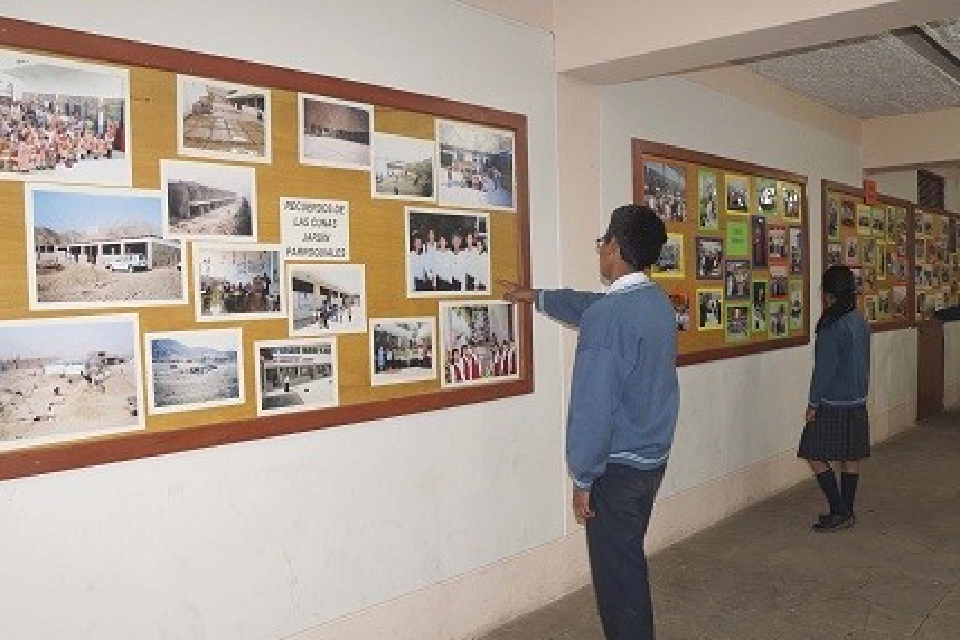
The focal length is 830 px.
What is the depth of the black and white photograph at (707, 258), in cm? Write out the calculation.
Endpoints: (709, 237), (709, 279)
Physical size ~ 27.0 cm
Size in pixels = 279 - 237 = 42 px
Distance from the camera = focal length * physical size / size in pixels = 830 * 27.0 / 42 = 533.6 cm
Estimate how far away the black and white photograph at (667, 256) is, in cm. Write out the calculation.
Endpoints: (668, 232), (668, 278)
Physical size ~ 27.4 cm
Size in pixels = 278 - 232 = 46 px
Distance from the camera = focal length * physical size / size in pixels = 830 * 27.4 / 46 = 494.4 cm
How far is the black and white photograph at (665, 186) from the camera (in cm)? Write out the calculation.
Endpoints: (664, 161), (665, 221)
Physical size ~ 35.2 cm
Size in pixels = sqrt((665 - 664)**2 + (221 - 161)**2) = 60 px
Distance from the camera = focal length * physical size / size in pixels = 830 * 35.2 / 60 = 486.9 cm
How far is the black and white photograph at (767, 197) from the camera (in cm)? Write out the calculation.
Endpoints: (765, 178), (767, 213)
Physical size ~ 24.8 cm
Size in pixels = sqrt((767 - 765)**2 + (213 - 178)**2) = 35 px
Distance from the camera = focal length * physical size / size in pixels = 830 * 24.8 / 35 = 588.1 cm
